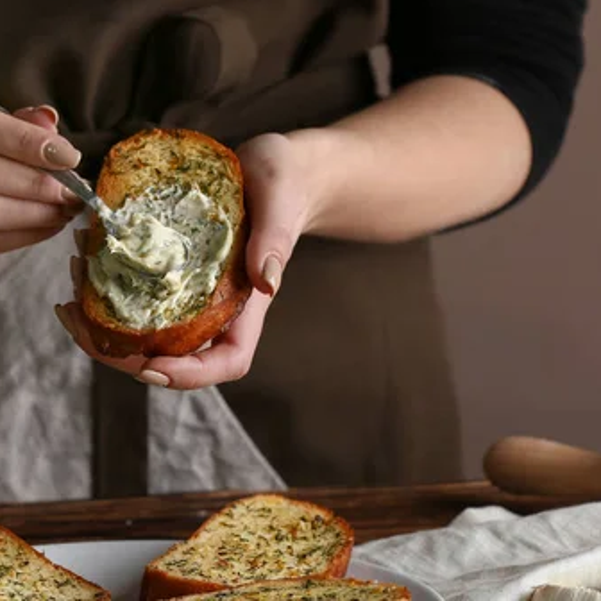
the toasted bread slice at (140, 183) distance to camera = 4 feet
